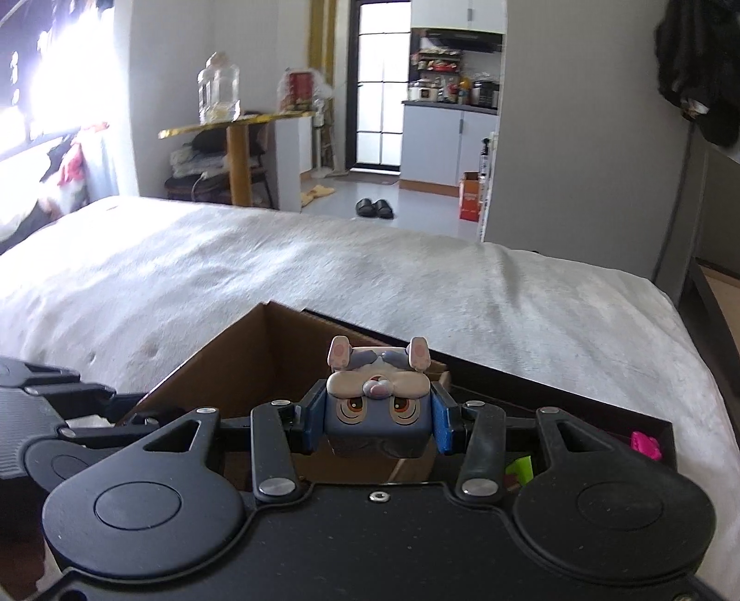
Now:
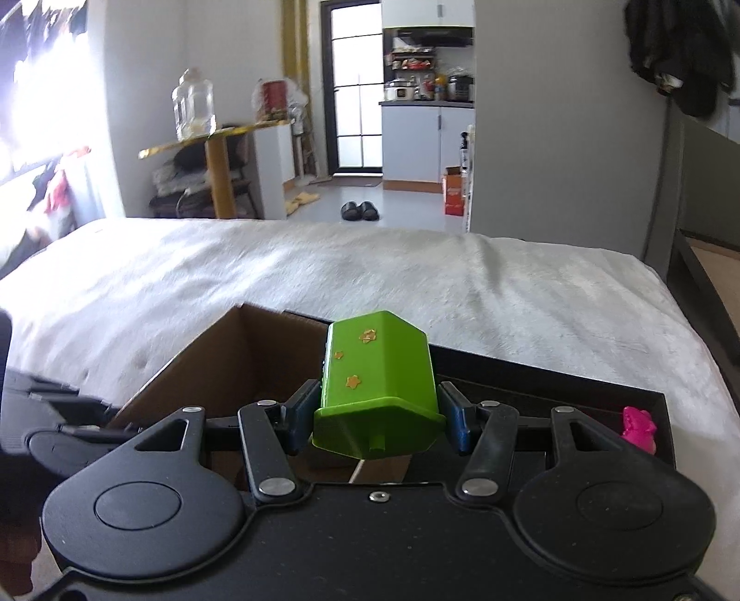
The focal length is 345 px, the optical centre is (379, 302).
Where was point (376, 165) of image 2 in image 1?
[394, 164]
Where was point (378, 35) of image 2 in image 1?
[406, 34]
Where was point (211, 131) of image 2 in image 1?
[234, 117]
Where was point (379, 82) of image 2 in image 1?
[404, 81]
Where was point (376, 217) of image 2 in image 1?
[390, 216]
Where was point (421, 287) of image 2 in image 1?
[440, 295]
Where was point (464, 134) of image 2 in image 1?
[485, 141]
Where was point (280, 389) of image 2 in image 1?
[295, 388]
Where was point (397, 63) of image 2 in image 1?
[423, 63]
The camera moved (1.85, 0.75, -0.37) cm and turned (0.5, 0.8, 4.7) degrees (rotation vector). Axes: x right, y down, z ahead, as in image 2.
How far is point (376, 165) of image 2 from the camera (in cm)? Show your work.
In image 1: (394, 164)
Lens distortion: too large to triangulate
Depth ≈ 296.2 cm
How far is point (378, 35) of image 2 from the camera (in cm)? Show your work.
In image 1: (406, 34)
Lens distortion: too large to triangulate
Depth ≈ 231.7 cm
